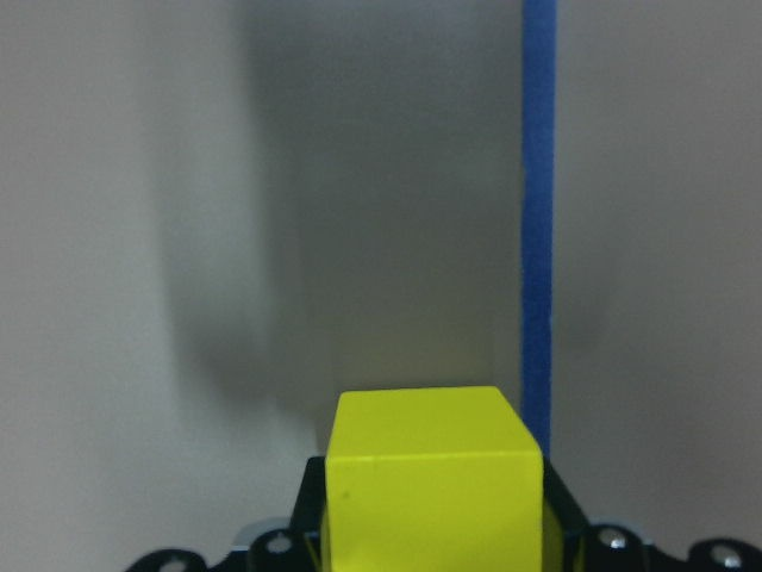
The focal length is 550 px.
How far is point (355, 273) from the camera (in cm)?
17.2
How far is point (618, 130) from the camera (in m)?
0.17
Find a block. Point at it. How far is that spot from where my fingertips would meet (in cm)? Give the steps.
Where the fingertips would meet: pixel (427, 486), depth ~ 16.0 cm
Block: pixel (435, 470), depth ~ 12.4 cm
Forward = object depth - fingertip depth = 12.4 - 16.0 = -3.6 cm
Right of the fingertips ~ -0.1 cm
Down from the fingertips ~ -1.7 cm
Total distance = sqrt(forward**2 + right**2 + down**2) = sqrt((-3.6)**2 + (-0.1)**2 + (-1.7)**2) = 4.0 cm
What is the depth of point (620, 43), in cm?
16.6
